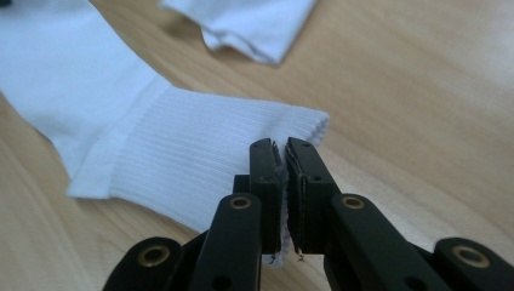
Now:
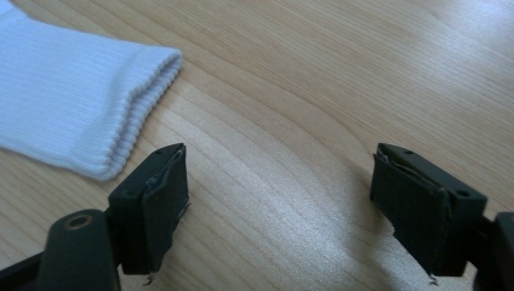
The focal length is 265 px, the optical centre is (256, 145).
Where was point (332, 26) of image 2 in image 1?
[467, 107]
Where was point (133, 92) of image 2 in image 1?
hidden
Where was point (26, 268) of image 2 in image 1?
on the gripper
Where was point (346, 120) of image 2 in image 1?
[499, 220]
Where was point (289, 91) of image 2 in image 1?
[432, 184]
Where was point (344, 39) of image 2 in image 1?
[483, 123]
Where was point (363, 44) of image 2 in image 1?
[506, 129]
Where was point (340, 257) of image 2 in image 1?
out of view
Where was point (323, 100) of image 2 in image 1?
[469, 195]
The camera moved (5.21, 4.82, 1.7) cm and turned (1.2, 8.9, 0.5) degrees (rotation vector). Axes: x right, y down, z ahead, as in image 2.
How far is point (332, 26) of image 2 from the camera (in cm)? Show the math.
Match in image 1: (467, 107)
Lens distortion: small
Corrected for the turn = (467, 107) rotated by (-1.2, -8.9, -0.5) degrees = (406, 115)
Shift in y = 115 - 26 = 89 px
Pixels from centre = 115 - 145 = -30 px
Depth = (focal length * move down - pixels from centre * move ahead) / shift = (265 * 4.82 - (-30) * 1.7) / 89 = (1277.3 - (-51)) / 89 = 1328.3 / 89 = 14.9 cm
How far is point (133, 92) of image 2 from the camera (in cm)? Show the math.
Match in image 1: hidden, so can't triangulate
Estimated depth ~ 11.5 cm
